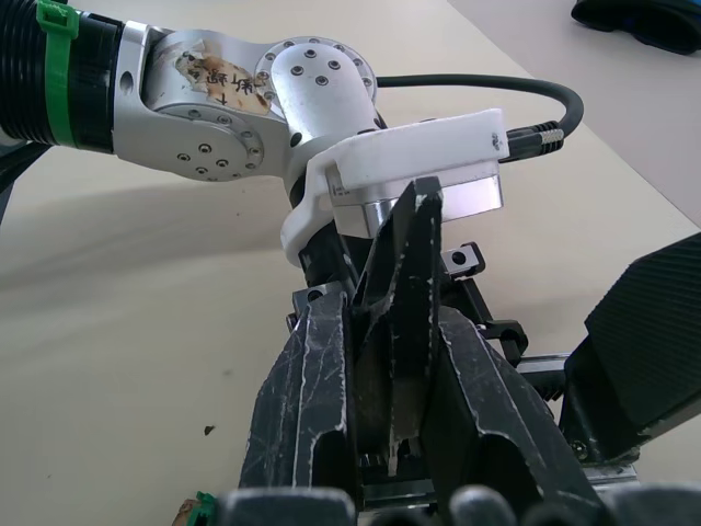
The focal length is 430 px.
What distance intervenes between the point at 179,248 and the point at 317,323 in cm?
17.8

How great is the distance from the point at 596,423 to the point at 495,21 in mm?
435

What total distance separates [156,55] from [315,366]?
0.165 metres

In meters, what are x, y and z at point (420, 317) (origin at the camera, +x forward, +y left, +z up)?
(0.068, -0.010, -0.009)

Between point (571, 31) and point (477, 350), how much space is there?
1.540ft

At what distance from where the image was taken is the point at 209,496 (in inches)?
5.96

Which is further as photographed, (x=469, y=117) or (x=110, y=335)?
(x=110, y=335)

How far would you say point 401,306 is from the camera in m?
0.067

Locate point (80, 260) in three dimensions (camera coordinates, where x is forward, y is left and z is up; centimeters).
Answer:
(22.2, 14.2, -0.2)

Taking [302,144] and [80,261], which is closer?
[302,144]

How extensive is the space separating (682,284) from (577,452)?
0.179 feet

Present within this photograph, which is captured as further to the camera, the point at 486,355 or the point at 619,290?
the point at 619,290

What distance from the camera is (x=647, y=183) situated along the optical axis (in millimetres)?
280

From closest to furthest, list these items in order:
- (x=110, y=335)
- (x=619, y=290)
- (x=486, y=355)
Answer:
(x=486, y=355) < (x=619, y=290) < (x=110, y=335)

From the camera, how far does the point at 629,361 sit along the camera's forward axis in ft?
0.315

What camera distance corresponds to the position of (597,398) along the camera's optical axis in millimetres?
110

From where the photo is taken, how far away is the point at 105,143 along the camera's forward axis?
17.9 centimetres

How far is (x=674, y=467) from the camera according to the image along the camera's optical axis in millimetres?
167

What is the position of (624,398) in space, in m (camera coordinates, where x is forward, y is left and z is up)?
(0.097, -0.061, -0.032)

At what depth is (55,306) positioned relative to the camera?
0.203 meters

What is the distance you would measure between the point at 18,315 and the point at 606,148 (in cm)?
36.3

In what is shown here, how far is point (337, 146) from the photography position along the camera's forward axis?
116 millimetres

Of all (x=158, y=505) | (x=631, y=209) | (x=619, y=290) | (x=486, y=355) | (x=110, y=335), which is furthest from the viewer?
(x=631, y=209)
